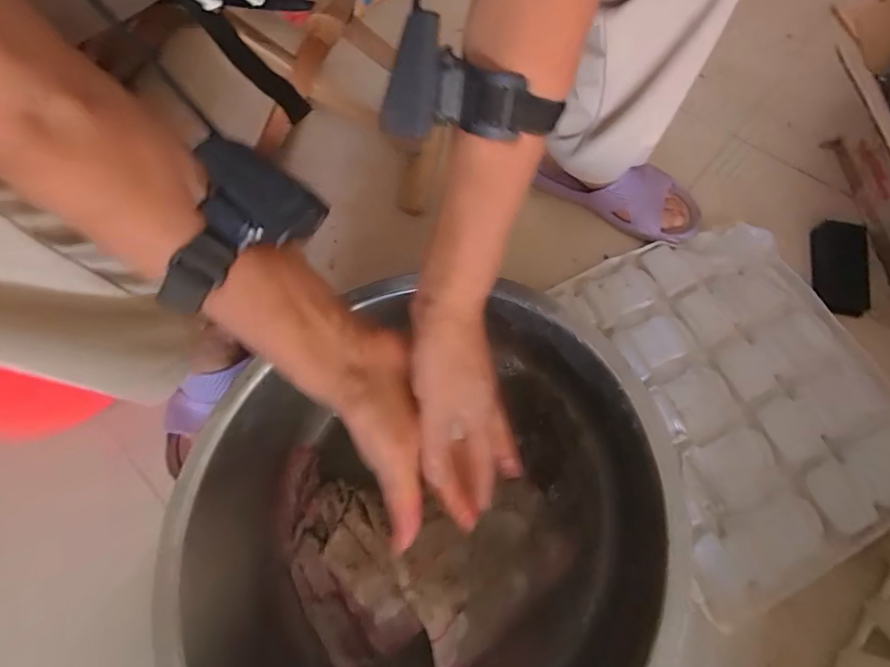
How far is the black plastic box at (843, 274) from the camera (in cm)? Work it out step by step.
Endpoints: (837, 220), (841, 315)
Actual size ~ 11.5 cm
Size in pixels = sqrt((841 - 837)**2 + (315 - 220)**2) = 95 px
Focal length ~ 460 px
Distance = focal length * actual size / size in pixels = 460 * 11.5 / 95 = 55.7 cm
